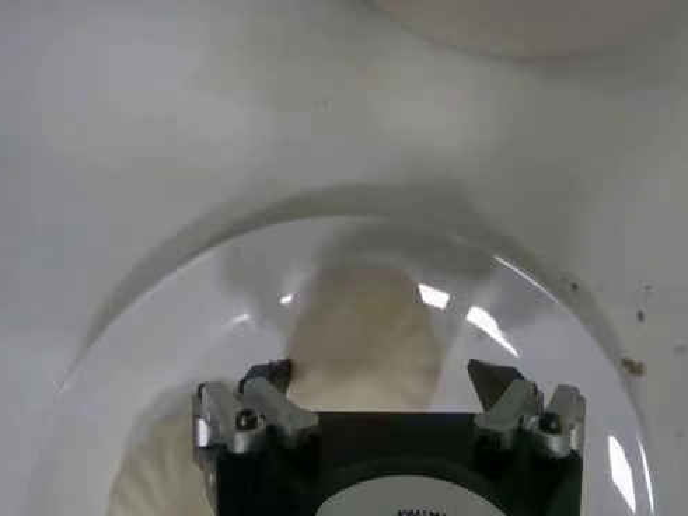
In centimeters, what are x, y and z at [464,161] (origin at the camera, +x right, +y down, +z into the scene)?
(7.0, -5.5, 26.2)

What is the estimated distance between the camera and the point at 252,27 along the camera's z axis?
261 millimetres

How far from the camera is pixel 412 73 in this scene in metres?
0.264

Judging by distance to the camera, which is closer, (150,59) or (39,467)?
(39,467)

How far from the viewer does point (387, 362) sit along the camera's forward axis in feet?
0.786

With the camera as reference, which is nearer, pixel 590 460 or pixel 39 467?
pixel 39 467

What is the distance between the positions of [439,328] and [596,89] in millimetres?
174

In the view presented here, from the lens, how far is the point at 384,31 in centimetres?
26.4

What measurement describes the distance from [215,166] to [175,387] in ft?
0.388

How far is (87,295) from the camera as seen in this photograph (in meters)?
0.247

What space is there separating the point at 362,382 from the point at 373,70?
0.174 meters

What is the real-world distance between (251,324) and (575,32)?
10.03 inches

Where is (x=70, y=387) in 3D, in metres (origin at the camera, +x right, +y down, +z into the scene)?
(-0.128, 0.061, 0.218)

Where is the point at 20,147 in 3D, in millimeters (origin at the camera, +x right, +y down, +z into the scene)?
(-173, -59, 250)

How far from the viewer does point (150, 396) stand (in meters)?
0.229

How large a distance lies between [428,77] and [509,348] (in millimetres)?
160

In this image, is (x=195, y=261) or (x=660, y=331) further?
(x=660, y=331)

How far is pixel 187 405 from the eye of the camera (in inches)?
9.19

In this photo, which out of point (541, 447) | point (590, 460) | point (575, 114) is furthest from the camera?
point (575, 114)

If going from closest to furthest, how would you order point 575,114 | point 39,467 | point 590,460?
point 39,467 → point 590,460 → point 575,114

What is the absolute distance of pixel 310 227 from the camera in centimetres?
22.9

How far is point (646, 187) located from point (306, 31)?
221mm

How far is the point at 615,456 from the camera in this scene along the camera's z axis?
24.1 cm
